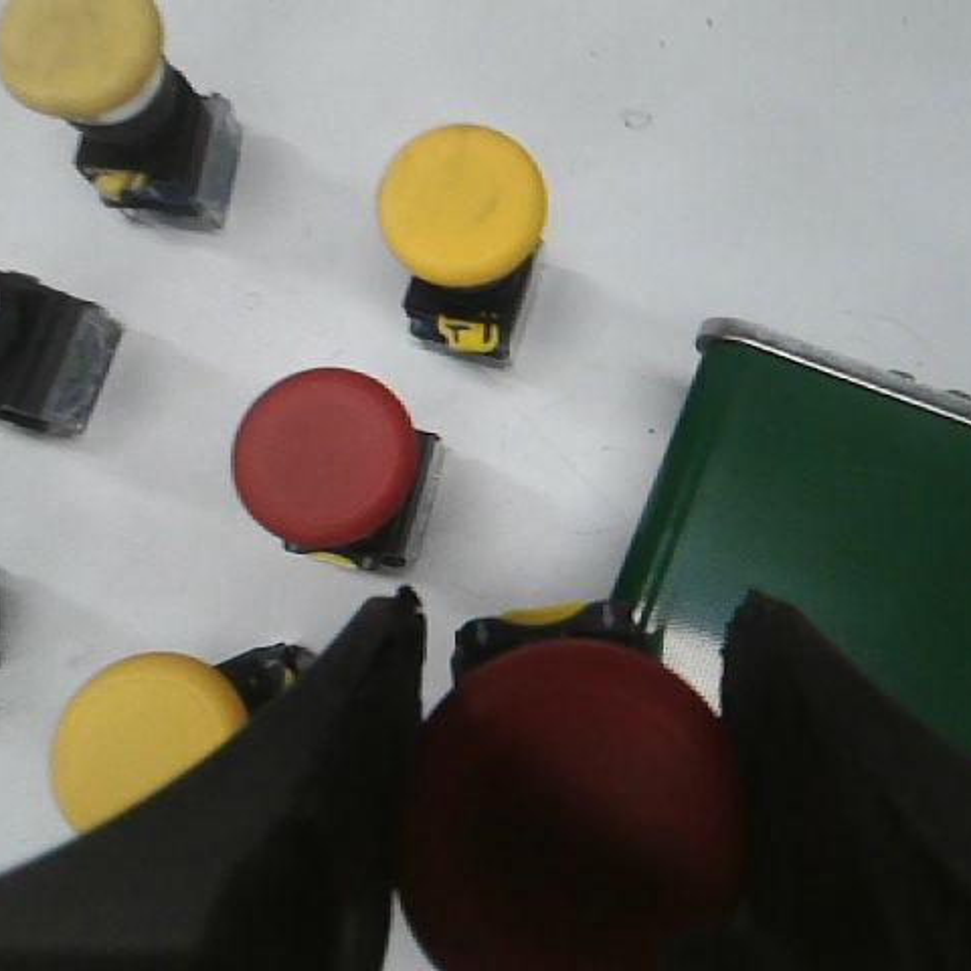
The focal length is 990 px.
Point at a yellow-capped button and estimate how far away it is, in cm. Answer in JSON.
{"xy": [75, 59], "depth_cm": 22.4}
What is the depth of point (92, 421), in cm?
28.3
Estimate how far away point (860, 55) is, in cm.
31.4
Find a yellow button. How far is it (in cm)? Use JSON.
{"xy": [462, 193], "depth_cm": 22.1}
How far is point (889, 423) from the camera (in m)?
0.218
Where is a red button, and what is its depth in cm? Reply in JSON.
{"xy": [573, 834], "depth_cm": 10.2}
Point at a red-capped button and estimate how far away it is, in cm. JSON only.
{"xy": [326, 446], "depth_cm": 20.8}
